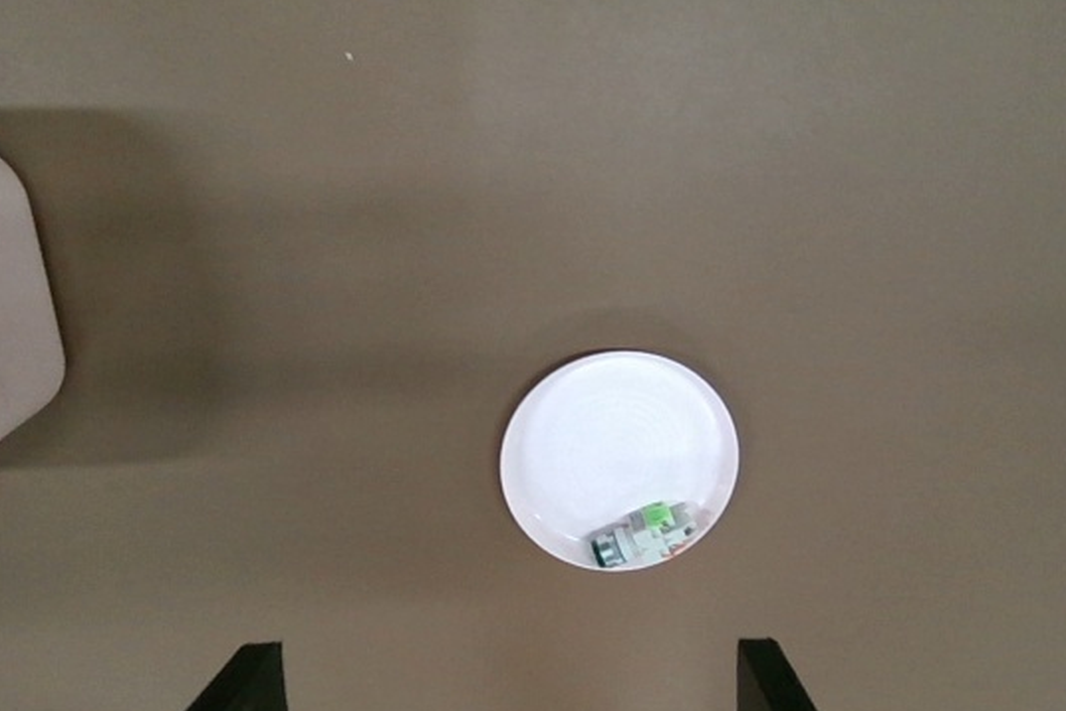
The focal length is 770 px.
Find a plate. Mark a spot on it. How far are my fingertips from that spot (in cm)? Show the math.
Where the fingertips would meet: pixel (511, 654), depth ≈ 16.4 cm
Plate: pixel (622, 431), depth ≈ 59.8 cm
Forward = object depth - fingertip depth = 59.8 - 16.4 = 43.4 cm
Right of the fingertips ≈ 5.7 cm
Down from the fingertips ≈ -1.5 cm
Distance = sqrt(forward^2 + right^2 + down^2) = sqrt(43.4^2 + 5.7^2 + (-1.5)^2) = 43.8 cm
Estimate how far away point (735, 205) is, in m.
0.554
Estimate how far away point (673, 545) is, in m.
0.607
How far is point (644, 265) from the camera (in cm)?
56.5
